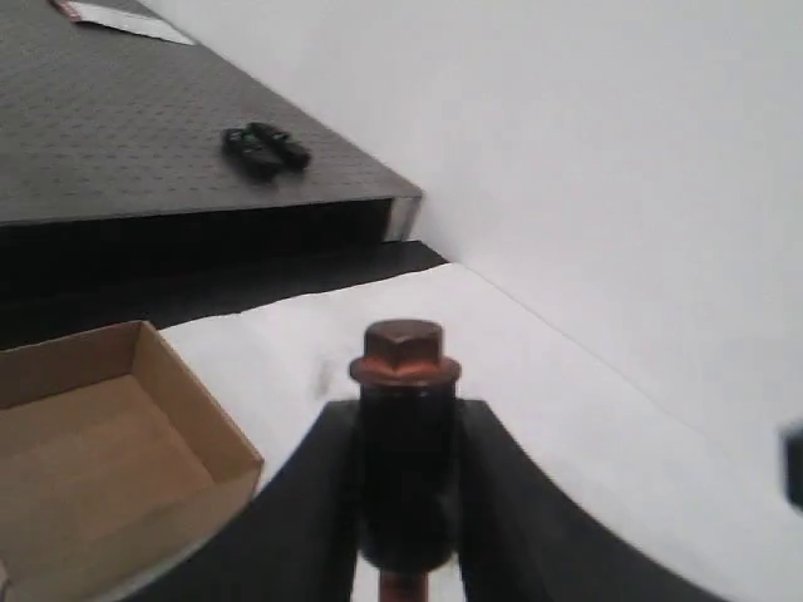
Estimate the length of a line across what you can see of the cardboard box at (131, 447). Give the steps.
Physical size ≈ 17.9 cm
Edges: (131, 322), (131, 575)
Apparent size = 575 - 322 = 253 px
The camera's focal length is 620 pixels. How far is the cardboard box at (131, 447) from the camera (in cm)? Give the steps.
Depth = focal length · physical size / apparent size = 620 · 17.9 / 253 = 43.9 cm
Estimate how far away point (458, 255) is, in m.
0.856
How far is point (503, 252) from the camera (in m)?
0.802
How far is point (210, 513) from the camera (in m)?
0.393
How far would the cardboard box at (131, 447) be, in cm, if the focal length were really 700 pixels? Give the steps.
Depth = focal length · physical size / apparent size = 700 · 17.9 / 253 = 49.5 cm
